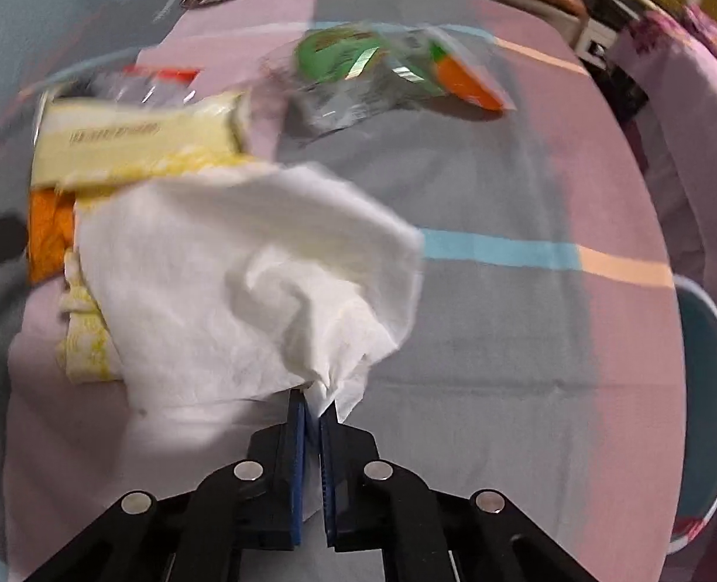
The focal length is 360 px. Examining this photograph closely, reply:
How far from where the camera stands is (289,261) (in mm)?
130

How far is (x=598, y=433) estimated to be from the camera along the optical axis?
131 millimetres

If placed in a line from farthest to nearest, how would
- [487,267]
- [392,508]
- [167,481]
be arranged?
[487,267] → [167,481] → [392,508]

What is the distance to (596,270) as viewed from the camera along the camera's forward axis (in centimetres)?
16.0

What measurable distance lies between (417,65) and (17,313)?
0.266 m

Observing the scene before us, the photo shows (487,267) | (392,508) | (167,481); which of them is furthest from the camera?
(487,267)

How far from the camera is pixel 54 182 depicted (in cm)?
11.3

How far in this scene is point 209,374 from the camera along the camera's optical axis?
0.123 meters

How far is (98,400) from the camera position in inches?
4.71

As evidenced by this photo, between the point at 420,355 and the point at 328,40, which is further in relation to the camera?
the point at 328,40

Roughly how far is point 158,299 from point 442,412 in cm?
11.7

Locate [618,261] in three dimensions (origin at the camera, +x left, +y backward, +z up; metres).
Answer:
(-0.149, -0.165, 0.019)

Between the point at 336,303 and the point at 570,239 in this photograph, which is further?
the point at 570,239

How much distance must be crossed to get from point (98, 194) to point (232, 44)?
0.574 feet

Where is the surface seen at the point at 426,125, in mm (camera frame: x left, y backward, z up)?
(-40, -187, 93)

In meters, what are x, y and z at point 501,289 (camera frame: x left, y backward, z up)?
(-0.064, -0.152, 0.001)

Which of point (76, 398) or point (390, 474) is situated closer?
point (390, 474)

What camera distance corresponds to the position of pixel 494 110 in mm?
197

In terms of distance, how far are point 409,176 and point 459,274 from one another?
0.181ft

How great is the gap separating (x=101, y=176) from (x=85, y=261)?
0.038 metres

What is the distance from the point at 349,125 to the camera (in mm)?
183

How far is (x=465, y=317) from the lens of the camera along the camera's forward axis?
0.480 ft

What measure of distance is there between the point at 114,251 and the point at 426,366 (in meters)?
0.133
